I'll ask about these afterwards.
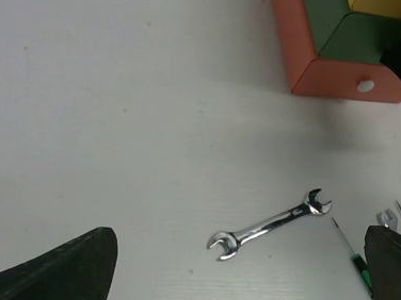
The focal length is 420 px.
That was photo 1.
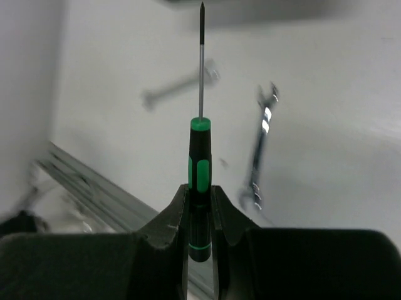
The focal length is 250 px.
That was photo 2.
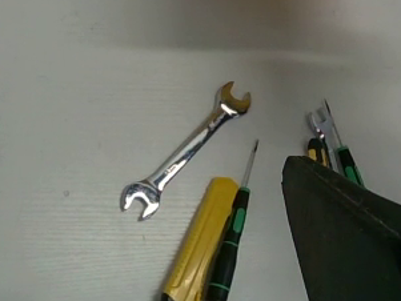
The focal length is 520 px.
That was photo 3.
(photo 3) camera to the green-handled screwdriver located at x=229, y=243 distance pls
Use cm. 41.4 centimetres from the camera.
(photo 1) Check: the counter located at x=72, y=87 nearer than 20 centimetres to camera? No
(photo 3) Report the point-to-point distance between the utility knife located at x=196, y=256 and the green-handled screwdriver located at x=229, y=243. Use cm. Approximately 3.0 centimetres.
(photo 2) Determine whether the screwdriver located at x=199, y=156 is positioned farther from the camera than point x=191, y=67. No
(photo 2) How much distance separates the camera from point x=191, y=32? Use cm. About 35.7 centimetres from the camera.
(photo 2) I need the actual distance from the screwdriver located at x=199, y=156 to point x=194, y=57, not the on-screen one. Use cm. 27.1 centimetres
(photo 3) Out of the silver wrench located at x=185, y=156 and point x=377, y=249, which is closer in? Looks like point x=377, y=249.
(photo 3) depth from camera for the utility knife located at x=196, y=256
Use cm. Somewhere near 40.1 centimetres.
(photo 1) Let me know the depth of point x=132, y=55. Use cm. Point x=132, y=55 sits about 49.0 centimetres away.
